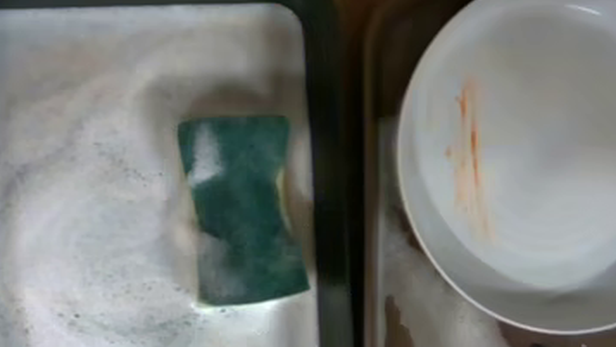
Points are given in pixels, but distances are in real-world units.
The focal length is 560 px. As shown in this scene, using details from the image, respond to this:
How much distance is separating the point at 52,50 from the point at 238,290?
6.04 inches

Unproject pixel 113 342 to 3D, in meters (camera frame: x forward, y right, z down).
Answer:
(0.276, -0.100, 0.087)

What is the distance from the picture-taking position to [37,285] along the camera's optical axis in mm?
270

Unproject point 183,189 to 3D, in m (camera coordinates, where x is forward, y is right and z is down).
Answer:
(0.286, -0.065, 0.008)

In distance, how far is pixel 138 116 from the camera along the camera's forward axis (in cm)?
28.2

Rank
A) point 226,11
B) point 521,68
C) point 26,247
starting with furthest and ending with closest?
1. point 521,68
2. point 226,11
3. point 26,247

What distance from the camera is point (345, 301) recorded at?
0.28 meters

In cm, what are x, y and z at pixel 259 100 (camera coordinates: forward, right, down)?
(29.5, -2.6, -3.8)

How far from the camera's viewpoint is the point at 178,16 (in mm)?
287

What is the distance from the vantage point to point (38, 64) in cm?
27.2

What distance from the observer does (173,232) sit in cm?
28.4

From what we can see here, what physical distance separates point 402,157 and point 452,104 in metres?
0.04

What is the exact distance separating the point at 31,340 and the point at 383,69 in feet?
0.76

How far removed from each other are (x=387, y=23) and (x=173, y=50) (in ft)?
0.38

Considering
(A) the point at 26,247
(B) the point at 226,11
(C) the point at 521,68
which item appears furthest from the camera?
(C) the point at 521,68

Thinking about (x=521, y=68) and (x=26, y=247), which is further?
(x=521, y=68)

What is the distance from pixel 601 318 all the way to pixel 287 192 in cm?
18.3

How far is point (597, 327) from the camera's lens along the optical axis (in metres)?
0.31

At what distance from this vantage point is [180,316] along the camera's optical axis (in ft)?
0.93

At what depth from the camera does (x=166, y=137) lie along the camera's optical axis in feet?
0.93

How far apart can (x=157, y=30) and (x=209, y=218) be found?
0.10 meters

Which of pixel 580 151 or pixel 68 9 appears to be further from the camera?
pixel 580 151

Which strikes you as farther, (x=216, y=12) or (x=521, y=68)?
(x=521, y=68)
